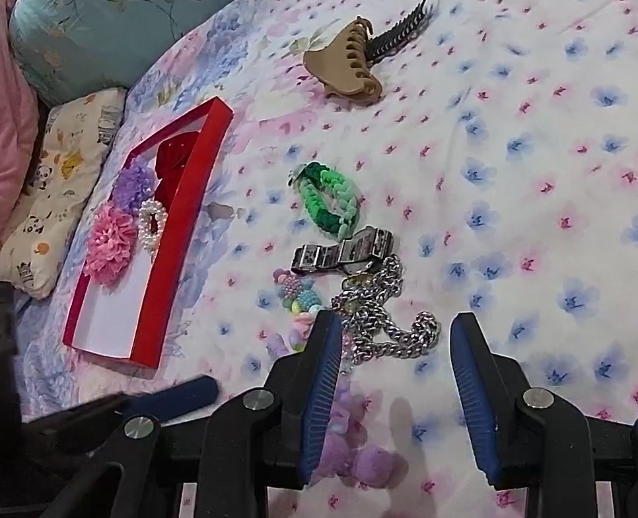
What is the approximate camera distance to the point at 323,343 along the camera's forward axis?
110mm

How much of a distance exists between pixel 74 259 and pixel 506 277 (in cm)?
66.0

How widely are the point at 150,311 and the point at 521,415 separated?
1.037 feet

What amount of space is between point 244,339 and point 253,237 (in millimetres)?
81

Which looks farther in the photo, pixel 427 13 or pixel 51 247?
pixel 51 247

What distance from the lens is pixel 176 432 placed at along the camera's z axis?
8.3 centimetres

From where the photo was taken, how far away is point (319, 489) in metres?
0.177

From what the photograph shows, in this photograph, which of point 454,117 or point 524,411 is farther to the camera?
point 454,117

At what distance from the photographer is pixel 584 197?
139 millimetres

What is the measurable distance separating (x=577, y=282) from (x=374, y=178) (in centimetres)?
15.0

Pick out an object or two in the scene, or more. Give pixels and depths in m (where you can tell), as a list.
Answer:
- chain (387, 331)
- tray (184, 214): 0.370 m
- small panda pillow (57, 187): 0.707 m
- black comb (401, 32): 0.312 m

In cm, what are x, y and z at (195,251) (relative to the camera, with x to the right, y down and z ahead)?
(-11.3, -0.5, 36.1)

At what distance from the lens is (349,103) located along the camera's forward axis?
0.323 m

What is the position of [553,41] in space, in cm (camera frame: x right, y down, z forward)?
(13.6, -13.0, 18.7)

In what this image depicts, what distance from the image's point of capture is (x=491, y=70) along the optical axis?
0.211m

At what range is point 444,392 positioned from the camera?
0.153m

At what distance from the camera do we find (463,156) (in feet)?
0.619

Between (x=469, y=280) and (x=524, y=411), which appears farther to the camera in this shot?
(x=469, y=280)
